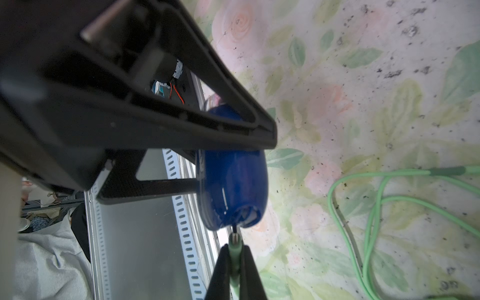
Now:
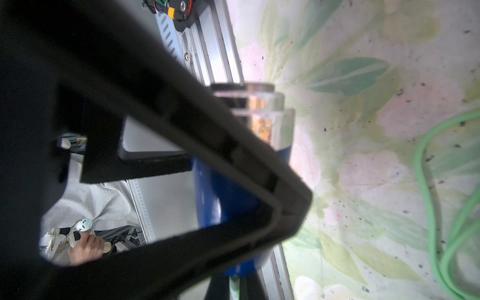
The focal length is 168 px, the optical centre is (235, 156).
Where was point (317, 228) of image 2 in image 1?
[285, 274]
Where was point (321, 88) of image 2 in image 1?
[271, 164]
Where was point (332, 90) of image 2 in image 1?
[277, 165]
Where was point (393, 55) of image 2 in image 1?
[304, 148]
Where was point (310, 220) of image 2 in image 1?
[278, 267]
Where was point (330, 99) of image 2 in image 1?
[277, 171]
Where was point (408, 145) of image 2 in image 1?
[324, 199]
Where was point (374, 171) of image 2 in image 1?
[311, 218]
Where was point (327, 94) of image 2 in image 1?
[275, 168]
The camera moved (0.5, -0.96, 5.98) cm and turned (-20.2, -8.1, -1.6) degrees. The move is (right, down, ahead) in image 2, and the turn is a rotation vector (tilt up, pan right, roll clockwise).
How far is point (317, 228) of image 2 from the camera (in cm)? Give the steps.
Same point in image 1: (285, 274)
Lens distortion: small, but non-square pixels can throw off triangulation
Depth by eye ≈ 17.9 cm
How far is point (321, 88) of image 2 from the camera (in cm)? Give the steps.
Same point in image 1: (271, 164)
Lens distortion: small
Without the rotation = (271, 164) rotated by (20.2, 8.1, 1.6) degrees = (300, 104)
Disparity in x = 300 - 321 = -21 px
Pixels from centre = 300 - 235 = 65 px
Depth = (focal length × move right - pixels from centre × move ahead) / disparity = (168 × 0.5 - 65 × 5.98) / (-21) = (84 - 388.7) / (-21) = -304.7 / (-21) = 14.5 cm
